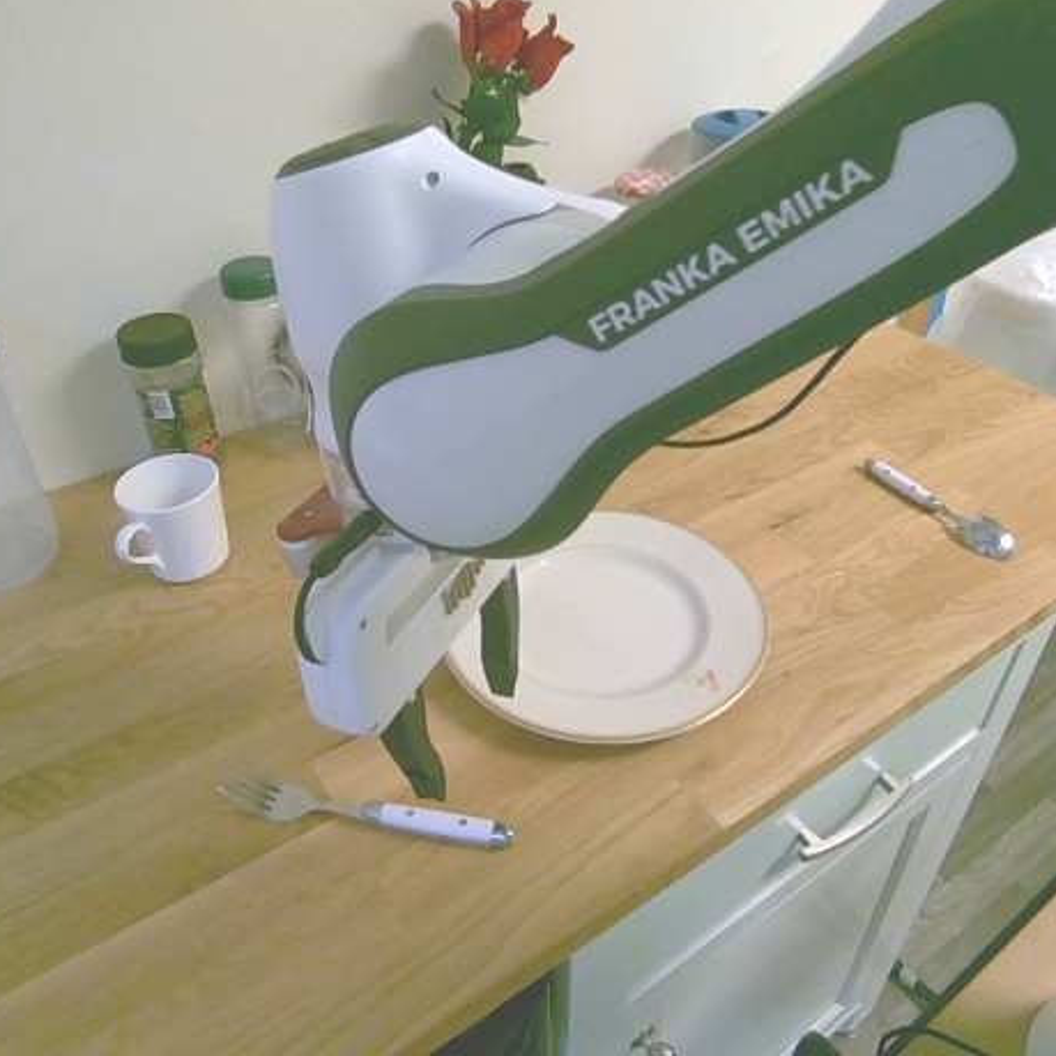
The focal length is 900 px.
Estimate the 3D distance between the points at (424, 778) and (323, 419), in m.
0.223
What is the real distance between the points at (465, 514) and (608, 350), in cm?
7.1
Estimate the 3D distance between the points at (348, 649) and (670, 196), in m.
0.248
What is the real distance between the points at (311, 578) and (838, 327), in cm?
24.7
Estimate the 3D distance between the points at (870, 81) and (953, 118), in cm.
2.1
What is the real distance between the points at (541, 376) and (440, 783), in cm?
32.1
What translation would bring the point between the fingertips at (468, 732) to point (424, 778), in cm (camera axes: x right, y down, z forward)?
-2.3, 1.6, -4.2
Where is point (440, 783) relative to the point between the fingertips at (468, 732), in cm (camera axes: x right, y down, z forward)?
-1.3, 1.7, -4.6
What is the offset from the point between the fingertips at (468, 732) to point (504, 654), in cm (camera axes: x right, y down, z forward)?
2.3, -4.7, 0.8
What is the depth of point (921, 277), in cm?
23.0
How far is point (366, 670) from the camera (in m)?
0.415
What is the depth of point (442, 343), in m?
0.270
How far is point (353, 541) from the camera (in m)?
0.413
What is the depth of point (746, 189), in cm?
23.0
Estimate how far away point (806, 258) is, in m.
0.234
